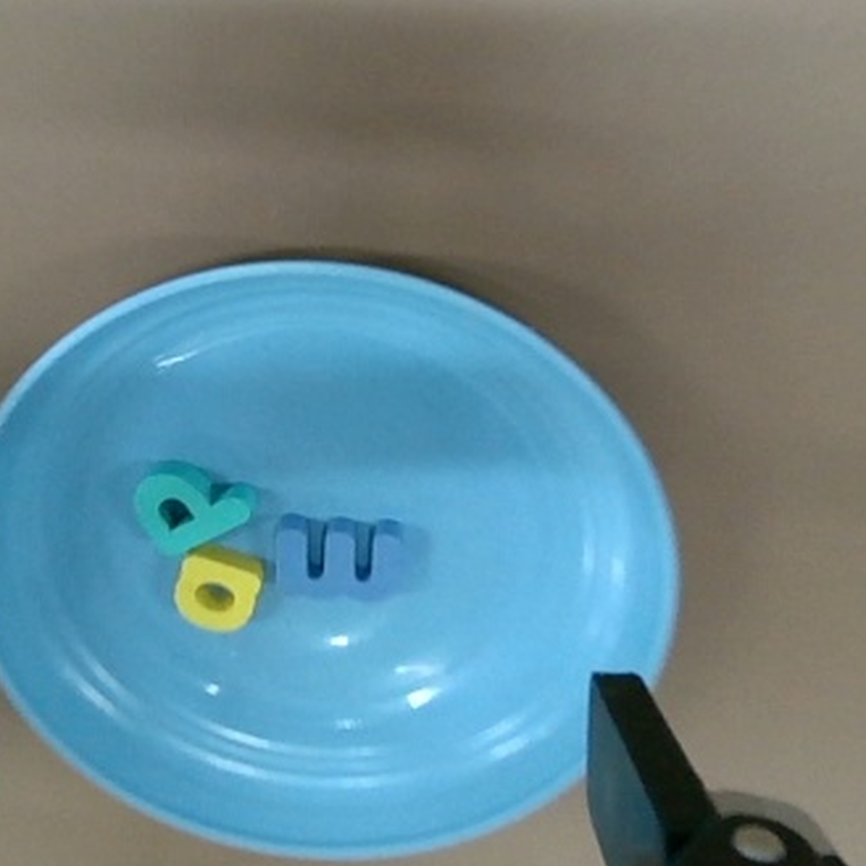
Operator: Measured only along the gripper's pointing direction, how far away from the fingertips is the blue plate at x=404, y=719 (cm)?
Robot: 14.8
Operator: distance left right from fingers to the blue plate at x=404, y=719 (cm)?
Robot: right by 2.5
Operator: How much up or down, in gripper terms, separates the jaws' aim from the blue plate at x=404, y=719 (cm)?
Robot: down by 7.9
